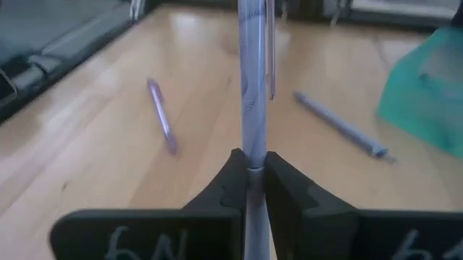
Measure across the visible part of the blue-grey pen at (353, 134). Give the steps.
True size ≈ 13.9 cm
Edges: (294, 95), (393, 161)
Size in the image = √((393 − 294)² + (161 − 95)²) = 119 px
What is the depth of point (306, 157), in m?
0.25
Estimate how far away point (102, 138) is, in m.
0.25
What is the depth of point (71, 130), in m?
0.26
